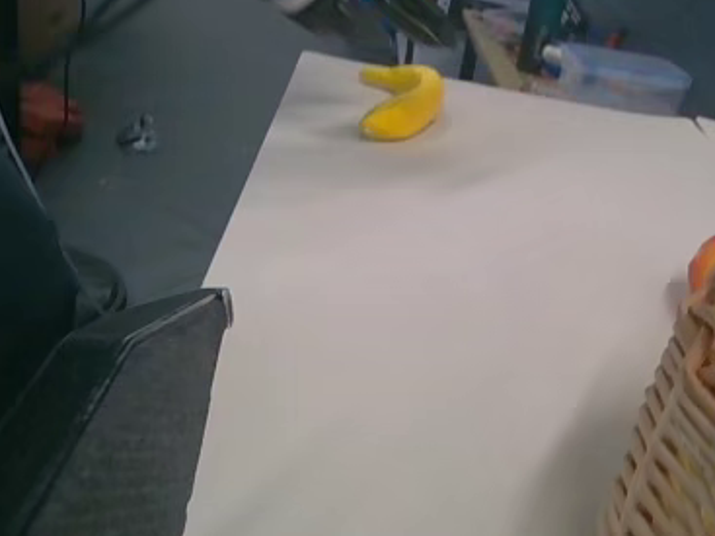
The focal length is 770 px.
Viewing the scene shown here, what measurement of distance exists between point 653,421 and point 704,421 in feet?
0.140

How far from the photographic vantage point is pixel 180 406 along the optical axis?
8.7 centimetres

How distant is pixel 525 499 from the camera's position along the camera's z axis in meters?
0.274

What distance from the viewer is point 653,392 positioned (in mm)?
219

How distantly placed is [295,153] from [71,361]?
0.450 metres

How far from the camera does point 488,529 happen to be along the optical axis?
0.261 m

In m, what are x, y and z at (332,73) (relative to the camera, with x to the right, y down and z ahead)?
(-0.021, -0.168, 0.666)

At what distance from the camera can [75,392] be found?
0.068 metres

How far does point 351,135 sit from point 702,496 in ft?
1.375

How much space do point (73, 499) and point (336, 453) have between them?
22.9 cm

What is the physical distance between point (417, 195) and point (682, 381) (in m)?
0.312

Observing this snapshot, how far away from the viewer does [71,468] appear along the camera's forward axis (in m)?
0.062

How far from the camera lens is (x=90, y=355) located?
0.073 meters

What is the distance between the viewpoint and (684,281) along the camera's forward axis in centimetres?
43.3

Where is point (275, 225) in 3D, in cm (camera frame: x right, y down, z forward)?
(-4.3, -2.4, 42.5)

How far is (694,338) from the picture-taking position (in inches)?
7.70

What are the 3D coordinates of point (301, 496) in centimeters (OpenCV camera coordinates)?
(-1.9, 7.7, 26.6)
